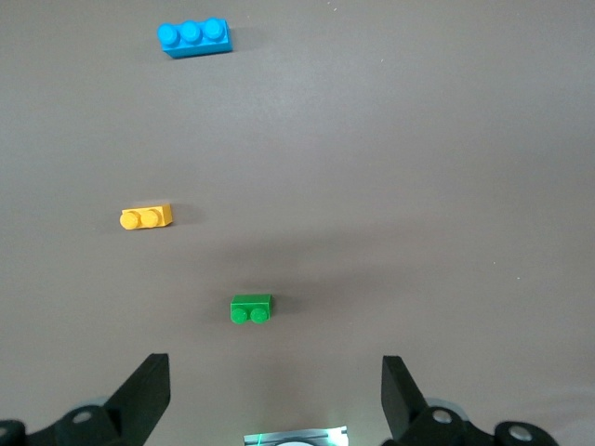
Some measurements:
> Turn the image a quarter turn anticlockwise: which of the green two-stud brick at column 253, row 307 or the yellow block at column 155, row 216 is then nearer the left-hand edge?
the yellow block
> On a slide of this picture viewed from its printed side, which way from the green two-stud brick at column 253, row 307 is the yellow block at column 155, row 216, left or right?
left
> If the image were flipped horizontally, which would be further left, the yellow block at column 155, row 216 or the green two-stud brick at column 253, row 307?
the green two-stud brick
